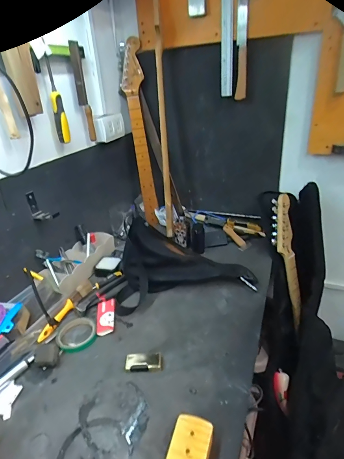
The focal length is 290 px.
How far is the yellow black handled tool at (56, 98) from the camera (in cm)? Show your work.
Edge pixels: (46, 54), (66, 144)
Physical span across the view ≈ 24.3 cm
Apparent span = √((66 − 46)² + (144 − 54)²) = 92 px
Depth = focal length × physical span ÷ apparent span = 290 × 24.3 ÷ 92 = 76.6 cm
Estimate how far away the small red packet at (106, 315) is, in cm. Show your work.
Edge pixels: (106, 300), (104, 335)
Physical span across the view ≈ 8.6 cm
Apparent span = √((106 − 104)² + (335 − 300)²) = 35 px
Depth = focal length × physical span ÷ apparent span = 290 × 8.6 ÷ 35 = 71.3 cm
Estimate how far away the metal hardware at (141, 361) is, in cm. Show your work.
Edge pixels: (125, 362), (162, 362)
Physical span across the view ≈ 7.4 cm
Apparent span = 162 − 125 = 37 px
Depth = focal length × physical span ÷ apparent span = 290 × 7.4 ÷ 37 = 58.0 cm
